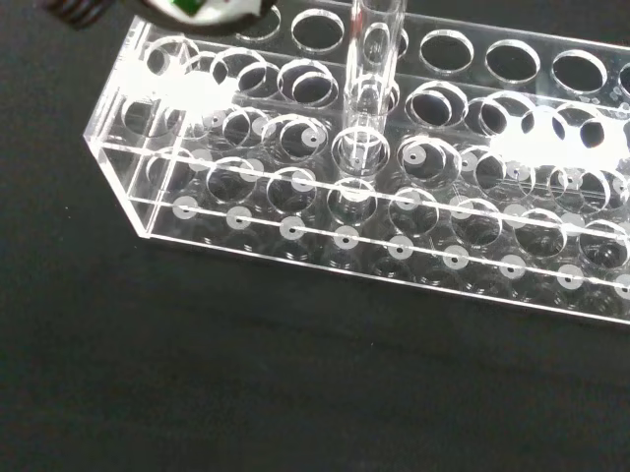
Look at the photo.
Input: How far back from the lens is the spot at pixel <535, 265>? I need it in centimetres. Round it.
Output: Estimated at 23 centimetres.
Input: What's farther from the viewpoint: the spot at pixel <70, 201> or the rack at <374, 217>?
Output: The spot at pixel <70, 201> is further away.
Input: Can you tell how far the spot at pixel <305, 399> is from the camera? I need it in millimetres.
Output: Depth: 233 millimetres.
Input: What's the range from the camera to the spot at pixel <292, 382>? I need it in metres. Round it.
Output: I'd estimate 0.24 metres.
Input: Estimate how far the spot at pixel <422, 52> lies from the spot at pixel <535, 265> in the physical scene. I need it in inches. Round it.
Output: roughly 4 inches
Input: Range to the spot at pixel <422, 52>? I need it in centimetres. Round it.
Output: It's roughly 23 centimetres from the lens.
